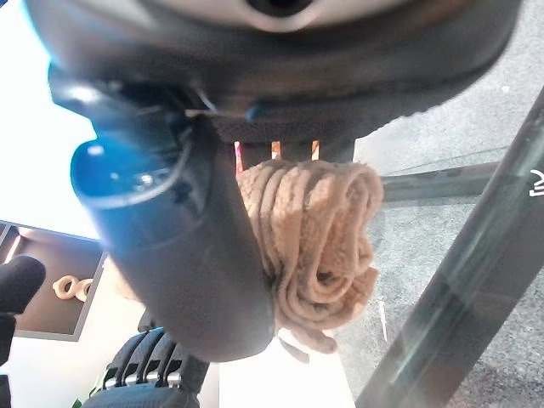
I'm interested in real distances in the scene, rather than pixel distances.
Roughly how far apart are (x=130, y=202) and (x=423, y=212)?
2.332ft

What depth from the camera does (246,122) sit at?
65 millimetres

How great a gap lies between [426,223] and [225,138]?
0.673m

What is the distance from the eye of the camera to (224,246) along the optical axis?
0.218ft

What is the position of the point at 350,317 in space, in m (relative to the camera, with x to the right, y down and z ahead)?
(0.026, 0.035, 0.085)

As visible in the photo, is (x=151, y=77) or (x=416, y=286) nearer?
(x=151, y=77)

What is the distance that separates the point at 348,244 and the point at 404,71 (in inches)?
1.65

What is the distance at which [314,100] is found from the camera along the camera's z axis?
0.055 meters

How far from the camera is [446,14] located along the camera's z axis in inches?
1.66

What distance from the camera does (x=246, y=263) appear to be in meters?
0.073

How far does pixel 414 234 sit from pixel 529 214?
484 mm

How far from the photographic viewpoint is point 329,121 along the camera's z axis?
0.064m

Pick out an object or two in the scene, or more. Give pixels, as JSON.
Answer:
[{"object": "cloth", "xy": [316, 241]}]

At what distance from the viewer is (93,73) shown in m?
0.048

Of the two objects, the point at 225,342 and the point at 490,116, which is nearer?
the point at 225,342

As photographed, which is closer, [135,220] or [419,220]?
[135,220]

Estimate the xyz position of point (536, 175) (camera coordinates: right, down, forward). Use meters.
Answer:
(0.196, -0.027, 0.187)

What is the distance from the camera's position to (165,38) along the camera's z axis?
4.2 centimetres
